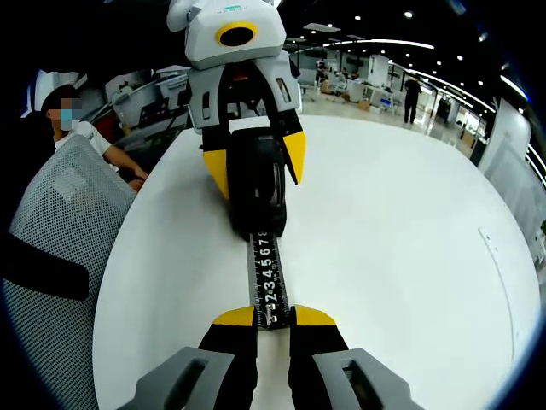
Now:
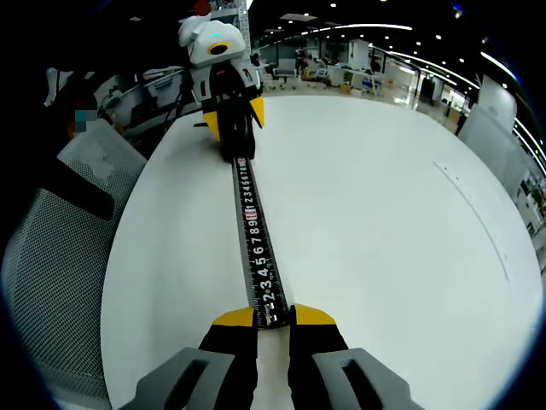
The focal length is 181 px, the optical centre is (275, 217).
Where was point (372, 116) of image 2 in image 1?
[414, 155]
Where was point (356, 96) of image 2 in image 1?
[375, 115]
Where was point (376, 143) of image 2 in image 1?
[428, 206]
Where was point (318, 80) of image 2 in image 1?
[337, 94]
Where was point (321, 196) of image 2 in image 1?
[373, 318]
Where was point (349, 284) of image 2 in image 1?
out of view
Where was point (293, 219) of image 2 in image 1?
hidden
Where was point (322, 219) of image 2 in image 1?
hidden
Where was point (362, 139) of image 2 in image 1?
[413, 199]
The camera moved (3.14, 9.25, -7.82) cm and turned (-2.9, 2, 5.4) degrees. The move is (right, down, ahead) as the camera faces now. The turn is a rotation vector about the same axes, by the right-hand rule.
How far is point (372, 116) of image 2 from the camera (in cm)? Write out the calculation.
Same point in image 1: (414, 155)
Lens distortion: too large to triangulate
Depth by eye ≈ 40.6 cm
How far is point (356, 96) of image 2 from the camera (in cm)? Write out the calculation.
Same point in image 1: (375, 115)
Lens distortion: too large to triangulate
Depth by eye ≈ 300.1 cm
